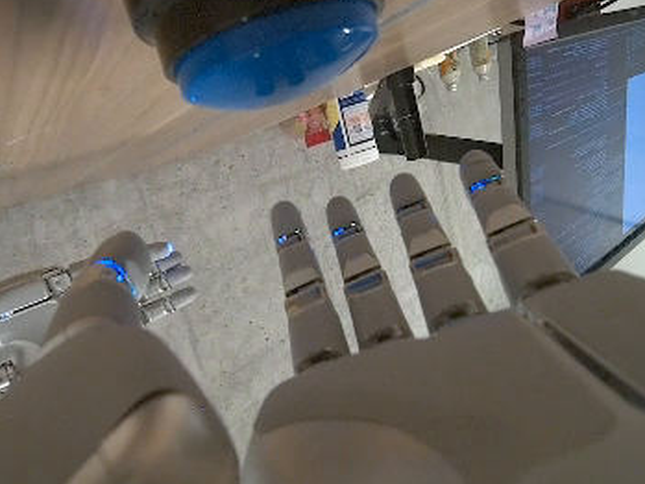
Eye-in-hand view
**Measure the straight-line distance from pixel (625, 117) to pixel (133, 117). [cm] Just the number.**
75.5

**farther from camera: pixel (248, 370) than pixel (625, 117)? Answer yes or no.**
yes

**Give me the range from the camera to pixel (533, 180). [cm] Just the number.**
55.1

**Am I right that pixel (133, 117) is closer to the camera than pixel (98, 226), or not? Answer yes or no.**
yes

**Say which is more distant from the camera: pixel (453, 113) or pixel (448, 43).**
pixel (453, 113)

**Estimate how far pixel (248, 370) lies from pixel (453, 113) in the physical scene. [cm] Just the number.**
128.2

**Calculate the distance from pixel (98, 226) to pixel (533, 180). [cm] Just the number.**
80.8

